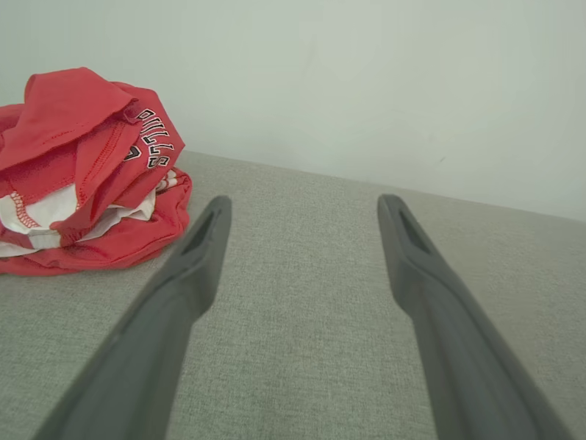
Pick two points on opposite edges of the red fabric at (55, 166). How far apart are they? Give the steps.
Real size ≈ 15.1 cm
Edges: (46, 74), (67, 272)
Apparent size = √((67 - 46)² + (272 - 74)²) = 199 px
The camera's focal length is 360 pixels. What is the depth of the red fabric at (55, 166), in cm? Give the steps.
Distance = focal length × real size / apparent size = 360 × 15.1 / 199 = 27.3 cm
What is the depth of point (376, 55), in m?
0.562
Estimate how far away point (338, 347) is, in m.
0.243
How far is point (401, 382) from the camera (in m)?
0.229
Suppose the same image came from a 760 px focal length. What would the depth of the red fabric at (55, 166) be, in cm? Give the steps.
Distance = focal length × real size / apparent size = 760 × 15.1 / 199 = 57.7 cm
